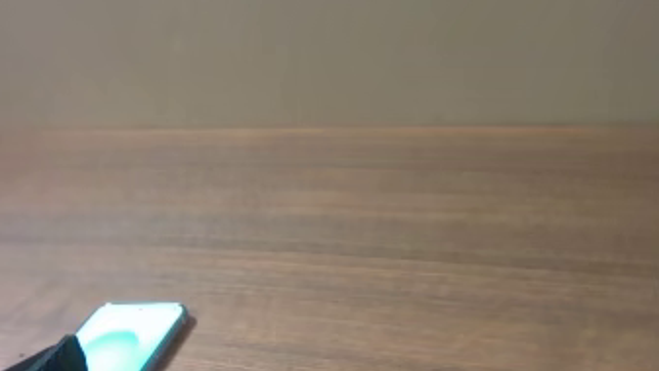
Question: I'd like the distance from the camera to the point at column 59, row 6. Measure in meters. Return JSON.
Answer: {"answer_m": 0.733}

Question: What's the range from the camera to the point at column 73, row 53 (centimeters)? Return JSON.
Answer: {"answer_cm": 76.1}

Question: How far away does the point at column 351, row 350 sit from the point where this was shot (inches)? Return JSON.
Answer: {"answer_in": 14.9}

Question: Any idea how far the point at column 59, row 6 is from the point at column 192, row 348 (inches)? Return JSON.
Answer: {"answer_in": 19.5}

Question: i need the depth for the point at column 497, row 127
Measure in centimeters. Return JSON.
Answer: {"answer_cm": 61.1}

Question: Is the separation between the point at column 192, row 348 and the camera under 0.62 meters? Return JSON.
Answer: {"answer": true}

